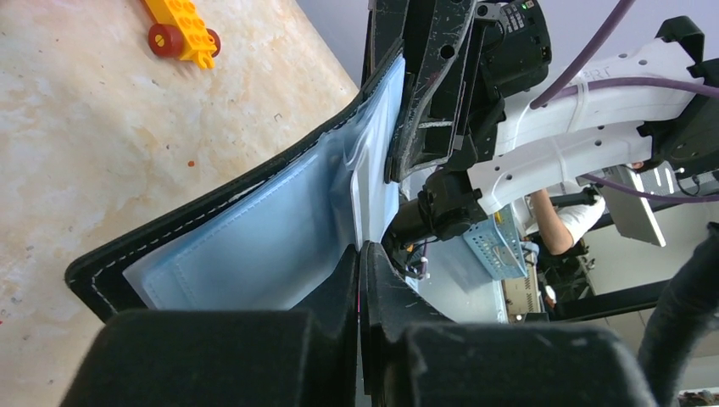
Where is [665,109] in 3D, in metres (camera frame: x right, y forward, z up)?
(0.286, 0.345, 0.089)

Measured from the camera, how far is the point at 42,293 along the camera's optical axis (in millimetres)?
195

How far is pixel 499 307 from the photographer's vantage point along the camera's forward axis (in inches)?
37.31

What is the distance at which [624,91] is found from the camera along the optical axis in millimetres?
331

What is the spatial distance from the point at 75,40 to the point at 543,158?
46.2 cm

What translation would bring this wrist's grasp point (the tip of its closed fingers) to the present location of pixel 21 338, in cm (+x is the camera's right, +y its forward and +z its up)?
(-17.2, 3.3, -4.8)

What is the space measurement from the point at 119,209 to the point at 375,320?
0.236 meters

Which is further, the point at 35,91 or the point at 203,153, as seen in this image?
the point at 203,153

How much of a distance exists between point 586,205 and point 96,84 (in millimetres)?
1491

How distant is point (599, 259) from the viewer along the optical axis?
5.513m

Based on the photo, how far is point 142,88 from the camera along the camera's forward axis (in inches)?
11.54

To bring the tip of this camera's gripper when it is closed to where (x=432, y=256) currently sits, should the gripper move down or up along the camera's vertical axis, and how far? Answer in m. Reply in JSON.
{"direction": "down", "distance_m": 0.079}

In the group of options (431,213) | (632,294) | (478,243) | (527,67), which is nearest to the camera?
(527,67)

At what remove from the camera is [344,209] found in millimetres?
134

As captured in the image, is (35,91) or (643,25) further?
(643,25)

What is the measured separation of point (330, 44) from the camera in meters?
0.688

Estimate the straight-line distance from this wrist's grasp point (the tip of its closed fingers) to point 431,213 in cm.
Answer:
37.5

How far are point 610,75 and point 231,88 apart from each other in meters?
0.373

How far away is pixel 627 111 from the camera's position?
0.348 meters

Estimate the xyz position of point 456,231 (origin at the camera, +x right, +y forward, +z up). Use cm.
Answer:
(12.3, 49.7, -3.8)

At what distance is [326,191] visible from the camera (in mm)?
129

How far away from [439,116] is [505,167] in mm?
270

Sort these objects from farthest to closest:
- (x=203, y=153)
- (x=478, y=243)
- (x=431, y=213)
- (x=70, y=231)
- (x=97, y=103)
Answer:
(x=478, y=243) > (x=431, y=213) > (x=203, y=153) > (x=97, y=103) > (x=70, y=231)

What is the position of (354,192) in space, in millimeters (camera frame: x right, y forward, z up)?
(-4, 128, 4)

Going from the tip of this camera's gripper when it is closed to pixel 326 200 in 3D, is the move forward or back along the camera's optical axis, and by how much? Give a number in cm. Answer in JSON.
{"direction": "back", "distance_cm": 1.9}

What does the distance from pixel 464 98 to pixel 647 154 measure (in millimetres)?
292

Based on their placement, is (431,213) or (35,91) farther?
(431,213)
